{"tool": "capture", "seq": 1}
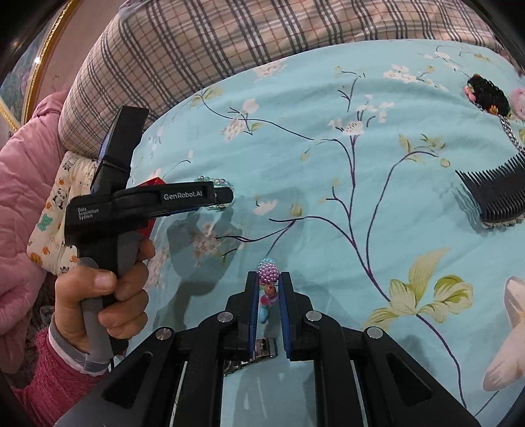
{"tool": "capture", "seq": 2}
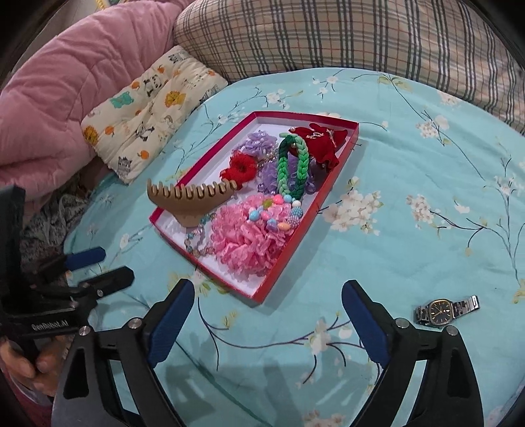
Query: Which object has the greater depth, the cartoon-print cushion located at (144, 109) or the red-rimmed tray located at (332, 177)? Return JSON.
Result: {"result": "cartoon-print cushion"}
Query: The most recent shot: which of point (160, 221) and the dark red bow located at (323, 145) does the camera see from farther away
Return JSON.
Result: {"result": "point (160, 221)"}
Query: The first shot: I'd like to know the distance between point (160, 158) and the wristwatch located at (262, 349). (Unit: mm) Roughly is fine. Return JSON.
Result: {"result_mm": 375}
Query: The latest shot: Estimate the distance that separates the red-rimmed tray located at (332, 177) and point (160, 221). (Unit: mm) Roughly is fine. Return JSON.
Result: {"result_mm": 254}
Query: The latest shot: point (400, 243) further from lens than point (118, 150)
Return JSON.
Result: {"result": false}
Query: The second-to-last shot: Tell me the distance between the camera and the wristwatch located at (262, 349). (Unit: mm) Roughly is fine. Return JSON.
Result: {"result_mm": 126}
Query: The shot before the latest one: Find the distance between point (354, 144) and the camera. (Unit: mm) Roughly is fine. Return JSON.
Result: {"result_mm": 167}
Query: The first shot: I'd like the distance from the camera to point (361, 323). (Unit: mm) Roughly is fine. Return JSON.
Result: {"result_mm": 101}
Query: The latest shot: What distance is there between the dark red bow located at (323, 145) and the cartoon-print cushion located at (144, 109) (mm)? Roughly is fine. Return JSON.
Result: {"result_mm": 496}
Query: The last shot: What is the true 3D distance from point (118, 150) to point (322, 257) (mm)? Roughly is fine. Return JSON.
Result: {"result_mm": 508}
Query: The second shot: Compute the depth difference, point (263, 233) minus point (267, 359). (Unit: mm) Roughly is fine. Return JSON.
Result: {"result_mm": 45}
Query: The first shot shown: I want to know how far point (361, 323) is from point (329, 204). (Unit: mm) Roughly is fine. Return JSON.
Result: {"result_mm": 95}
